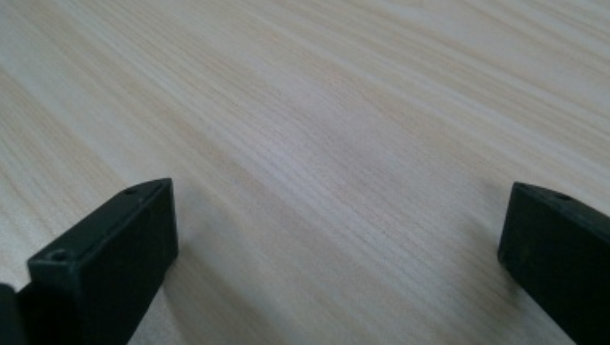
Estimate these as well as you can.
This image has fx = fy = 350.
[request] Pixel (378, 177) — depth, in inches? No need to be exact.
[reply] 4 in
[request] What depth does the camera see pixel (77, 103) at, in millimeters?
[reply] 122 mm
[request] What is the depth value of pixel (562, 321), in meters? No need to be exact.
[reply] 0.07 m
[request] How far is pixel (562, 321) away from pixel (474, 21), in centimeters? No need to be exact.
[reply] 12 cm
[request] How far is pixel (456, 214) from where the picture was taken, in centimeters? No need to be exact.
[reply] 10 cm
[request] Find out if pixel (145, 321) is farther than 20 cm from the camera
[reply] no
